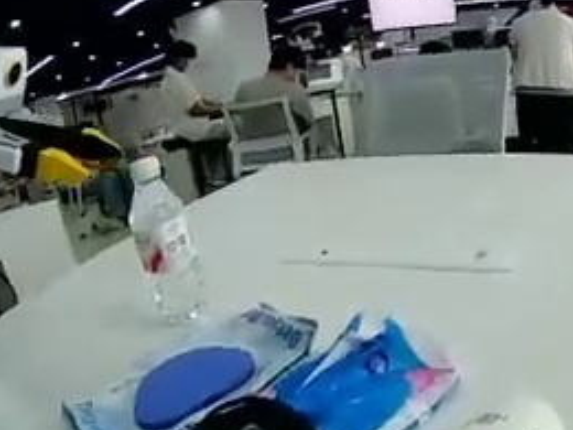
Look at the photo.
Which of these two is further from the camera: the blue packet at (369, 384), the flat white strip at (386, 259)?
The flat white strip
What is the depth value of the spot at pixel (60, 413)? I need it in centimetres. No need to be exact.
Approximately 38 cm
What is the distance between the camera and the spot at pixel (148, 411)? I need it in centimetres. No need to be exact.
Approximately 34 cm
